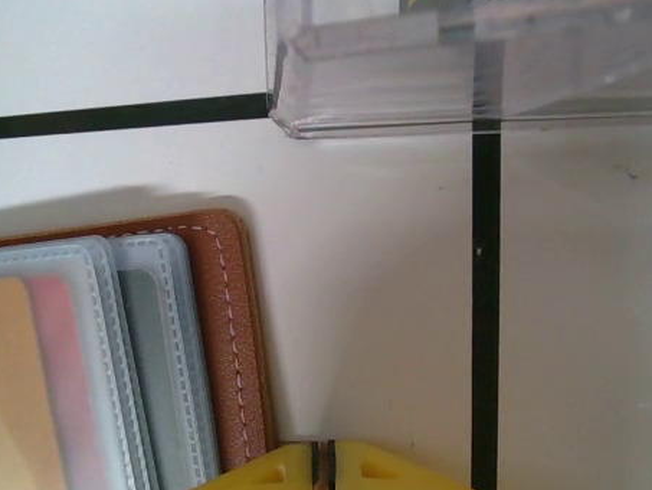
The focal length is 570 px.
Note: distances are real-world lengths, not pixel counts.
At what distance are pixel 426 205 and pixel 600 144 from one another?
2.5cm

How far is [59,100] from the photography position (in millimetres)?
100

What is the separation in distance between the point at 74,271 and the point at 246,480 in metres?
0.041

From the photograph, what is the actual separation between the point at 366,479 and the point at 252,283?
1.39 inches

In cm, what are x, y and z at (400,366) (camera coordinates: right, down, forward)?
(1.2, 1.9, 8.9)

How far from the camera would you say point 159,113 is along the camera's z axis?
9.5cm

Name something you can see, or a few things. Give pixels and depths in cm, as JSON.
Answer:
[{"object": "table", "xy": [112, 32], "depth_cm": 9.6}, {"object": "open brown card holder", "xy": [236, 349], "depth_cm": 9.1}]

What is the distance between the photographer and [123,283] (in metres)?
0.088

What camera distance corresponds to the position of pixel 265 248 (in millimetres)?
93

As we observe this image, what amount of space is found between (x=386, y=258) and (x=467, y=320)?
1.5cm

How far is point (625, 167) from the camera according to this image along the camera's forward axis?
0.256 feet

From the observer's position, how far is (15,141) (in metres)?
0.104

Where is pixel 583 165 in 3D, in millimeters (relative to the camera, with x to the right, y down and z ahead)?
(35, -11, 79)

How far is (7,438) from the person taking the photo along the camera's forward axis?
0.311ft

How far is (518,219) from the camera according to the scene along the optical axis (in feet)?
0.270
